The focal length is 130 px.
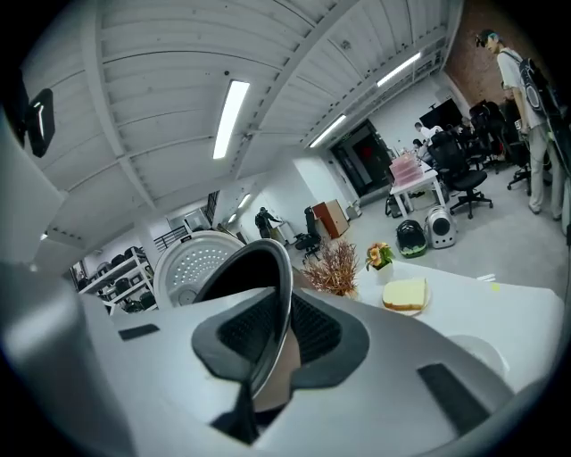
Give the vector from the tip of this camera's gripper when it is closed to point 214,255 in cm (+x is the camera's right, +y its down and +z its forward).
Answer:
(-17.6, 3.1, 21.4)

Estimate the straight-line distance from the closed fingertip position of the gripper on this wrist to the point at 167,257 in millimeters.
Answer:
295

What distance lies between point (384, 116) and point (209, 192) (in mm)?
5583

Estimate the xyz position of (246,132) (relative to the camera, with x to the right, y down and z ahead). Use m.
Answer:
(-0.613, -1.451, 1.874)

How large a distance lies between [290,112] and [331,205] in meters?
2.38

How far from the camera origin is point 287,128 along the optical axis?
2767mm

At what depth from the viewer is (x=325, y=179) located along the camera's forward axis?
391.6 cm

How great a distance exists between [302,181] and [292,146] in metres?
1.14

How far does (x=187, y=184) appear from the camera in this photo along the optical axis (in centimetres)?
259.1

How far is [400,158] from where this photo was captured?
4.164ft

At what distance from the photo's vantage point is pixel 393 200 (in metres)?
2.21

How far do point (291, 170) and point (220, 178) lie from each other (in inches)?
74.48

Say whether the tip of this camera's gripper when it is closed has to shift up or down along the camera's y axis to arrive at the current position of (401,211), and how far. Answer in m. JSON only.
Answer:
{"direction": "up", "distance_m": 0.205}

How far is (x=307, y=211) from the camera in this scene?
3144 millimetres

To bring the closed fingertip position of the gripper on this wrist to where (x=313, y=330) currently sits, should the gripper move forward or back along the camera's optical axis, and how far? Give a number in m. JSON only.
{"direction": "back", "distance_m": 0.028}

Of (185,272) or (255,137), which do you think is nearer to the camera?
(185,272)

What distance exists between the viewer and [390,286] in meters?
0.35

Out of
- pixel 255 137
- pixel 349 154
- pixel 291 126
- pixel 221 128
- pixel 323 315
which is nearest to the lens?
pixel 323 315

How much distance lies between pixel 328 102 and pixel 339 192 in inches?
103.19

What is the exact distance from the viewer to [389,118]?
113.01 inches

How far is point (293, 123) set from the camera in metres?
2.67

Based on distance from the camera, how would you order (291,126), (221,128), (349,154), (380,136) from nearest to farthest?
1. (221,128)
2. (291,126)
3. (380,136)
4. (349,154)

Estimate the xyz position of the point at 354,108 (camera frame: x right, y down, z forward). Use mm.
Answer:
(1874, -3094, 2725)

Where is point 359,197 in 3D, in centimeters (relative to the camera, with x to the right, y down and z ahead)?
(296.1, -101.1, 487.3)

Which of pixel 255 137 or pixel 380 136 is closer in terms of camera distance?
pixel 255 137

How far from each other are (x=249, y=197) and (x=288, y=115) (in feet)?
11.44
